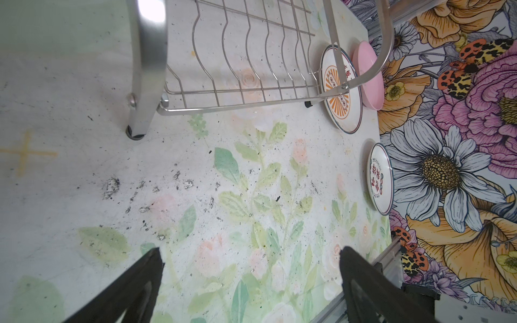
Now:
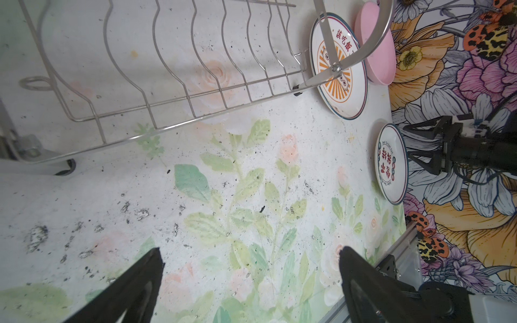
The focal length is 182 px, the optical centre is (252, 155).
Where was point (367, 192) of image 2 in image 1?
[360, 200]
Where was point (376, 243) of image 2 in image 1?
[366, 249]
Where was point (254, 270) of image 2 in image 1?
[269, 252]
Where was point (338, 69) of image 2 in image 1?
[347, 87]
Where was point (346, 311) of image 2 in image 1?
[343, 309]
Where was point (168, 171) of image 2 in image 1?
[210, 152]
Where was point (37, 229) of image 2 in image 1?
[112, 180]
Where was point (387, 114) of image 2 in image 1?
[376, 136]
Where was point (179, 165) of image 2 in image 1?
[218, 148]
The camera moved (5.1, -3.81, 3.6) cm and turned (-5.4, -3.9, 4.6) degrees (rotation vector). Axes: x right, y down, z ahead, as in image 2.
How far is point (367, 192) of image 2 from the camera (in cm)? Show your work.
In image 1: (360, 200)
Lens distortion: small
Corrected for the turn = (360, 200) rotated by (5.4, 3.9, -4.6) degrees = (378, 174)
Shift in y = 174 - 192 = -18 px
Pixels from centre = 174 - 155 = 19 px
Depth = (focal length * move down - pixels from centre * move ahead) / shift = (182 * (-3.81) - 19 * 3.6) / (-18) = (-693.42 - 68.4) / (-18) = -761.82 / (-18) = 42.3 cm
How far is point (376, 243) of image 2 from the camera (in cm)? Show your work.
In image 1: (366, 249)
Lens distortion: small, but non-square pixels can throw off triangulation
Estimated depth: about 43.8 cm
